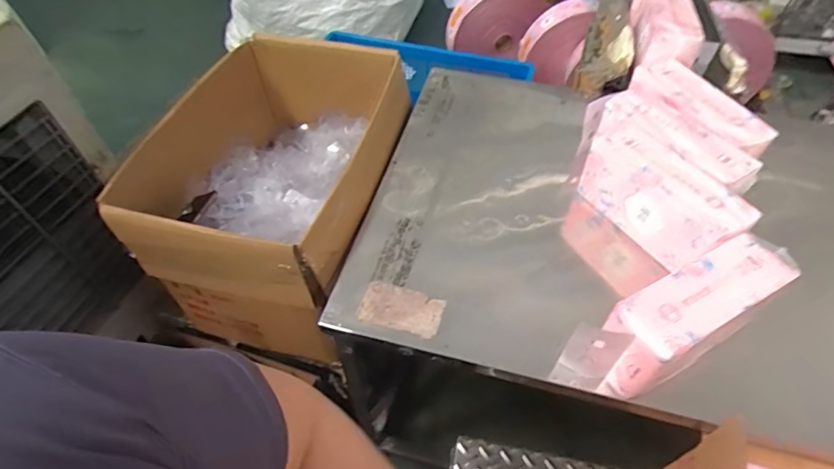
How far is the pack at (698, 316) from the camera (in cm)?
67.2
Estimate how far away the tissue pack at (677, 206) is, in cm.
81.4
